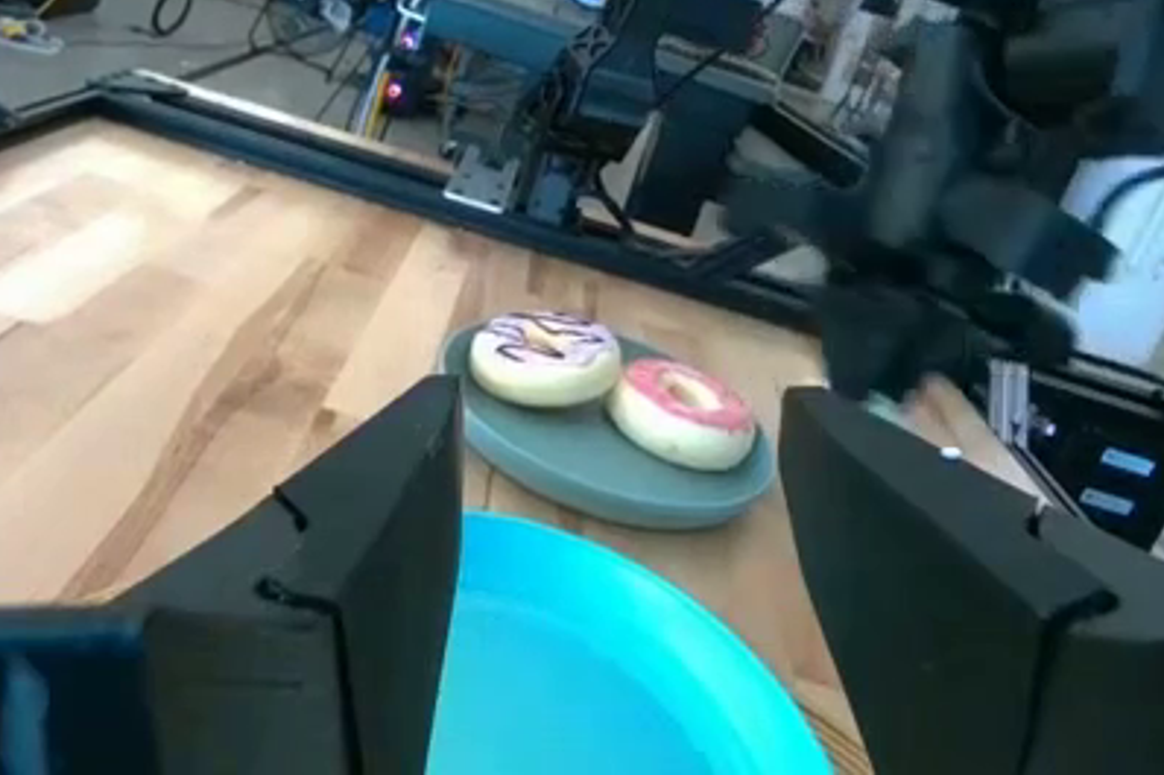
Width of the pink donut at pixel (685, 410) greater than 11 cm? no
